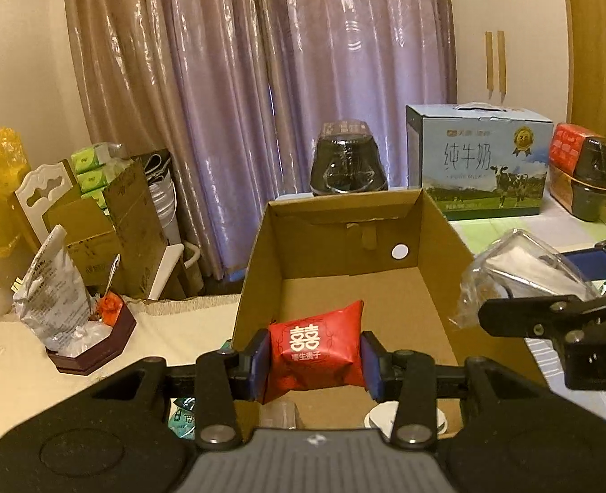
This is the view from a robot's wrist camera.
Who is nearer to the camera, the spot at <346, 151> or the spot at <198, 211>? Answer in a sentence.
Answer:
Looking at the spot at <346, 151> and the spot at <198, 211>, what sits nearer the lens is the spot at <346, 151>.
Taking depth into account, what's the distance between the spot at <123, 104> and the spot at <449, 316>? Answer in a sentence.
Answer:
As the crow flies, the spot at <123, 104> to the spot at <449, 316> is 1.70 m.
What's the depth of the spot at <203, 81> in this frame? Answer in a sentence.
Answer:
From the viewpoint of this photo, the spot at <203, 81> is 1.31 m away.
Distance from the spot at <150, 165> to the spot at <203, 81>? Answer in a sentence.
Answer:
The spot at <150, 165> lies at a distance from the spot at <203, 81> of about 0.44 m.
